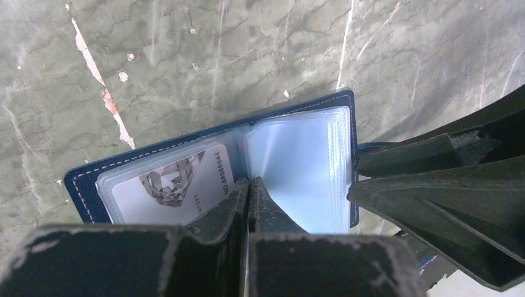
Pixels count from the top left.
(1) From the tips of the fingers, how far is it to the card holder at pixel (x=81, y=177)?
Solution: About 0.080 metres straight-line.
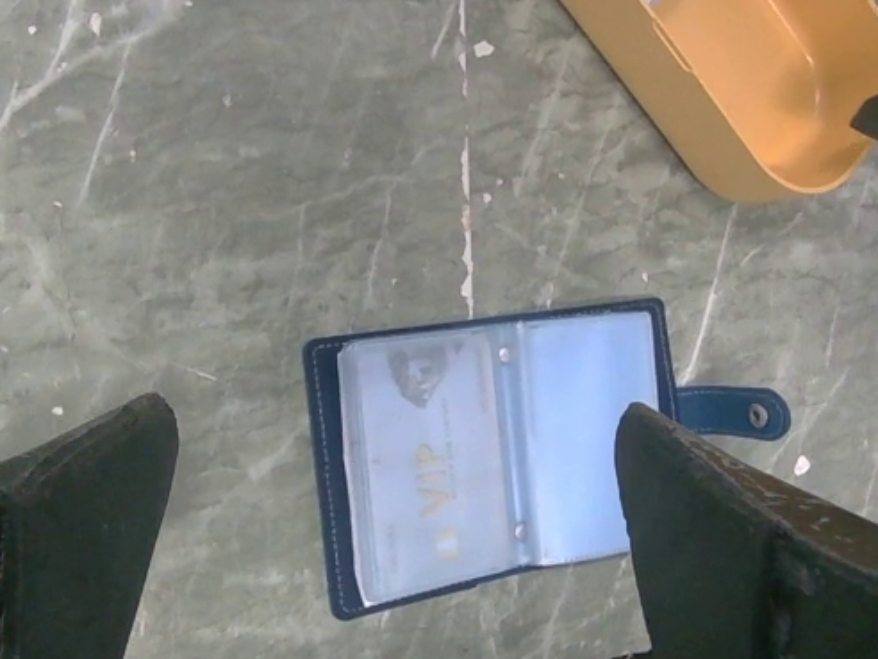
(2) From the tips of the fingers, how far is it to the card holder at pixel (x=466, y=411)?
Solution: About 0.147 metres straight-line.
